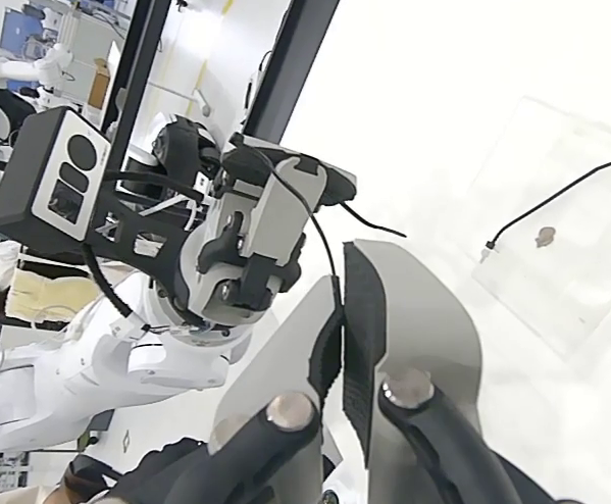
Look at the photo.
If you measured straight from the point at x=16, y=15 to the point at x=398, y=462 with a ruler, what would you get (mm)?
Answer: 4963
How far is the point at x=547, y=138 from me, looking through this camera (mm)?
Answer: 292
Please report the distance between the lens and the point at x=399, y=168. In mm, please.
Answer: 414
Estimate depth: the point at x=474, y=77. In mm, please.
Answer: 360
Range to the point at x=16, y=15 (mm)?
Answer: 4050
Depth-wise, which is further back, the point at x=524, y=35 or the point at x=467, y=374?
Answer: point at x=524, y=35
I'm wondering how far the point at x=474, y=77 is from the point at x=399, y=168. In mm, please.
Answer: 97
